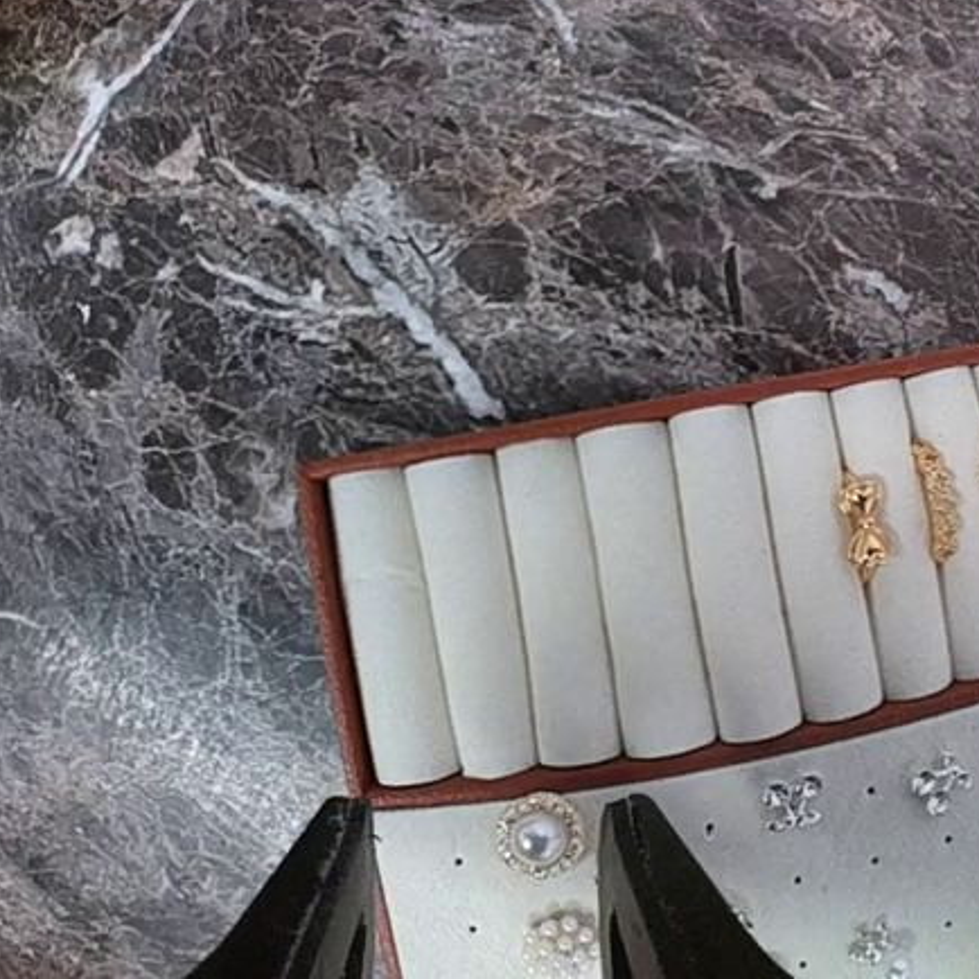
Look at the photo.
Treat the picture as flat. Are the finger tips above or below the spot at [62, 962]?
Above
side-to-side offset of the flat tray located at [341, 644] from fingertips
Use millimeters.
26 millimeters to the left
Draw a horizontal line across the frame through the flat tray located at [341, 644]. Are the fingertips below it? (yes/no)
Yes
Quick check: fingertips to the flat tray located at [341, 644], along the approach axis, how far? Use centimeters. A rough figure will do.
~4 centimeters
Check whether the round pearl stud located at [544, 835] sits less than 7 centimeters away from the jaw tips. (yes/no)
Yes
